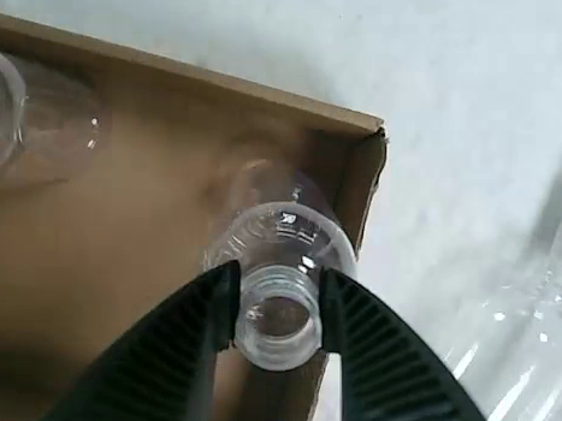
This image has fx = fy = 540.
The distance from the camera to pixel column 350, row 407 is 9 cm.
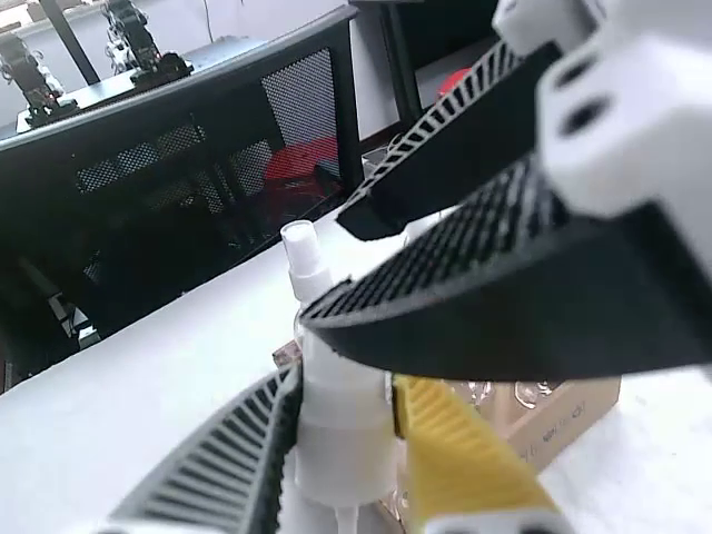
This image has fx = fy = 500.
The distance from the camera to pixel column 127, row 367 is 48 cm.
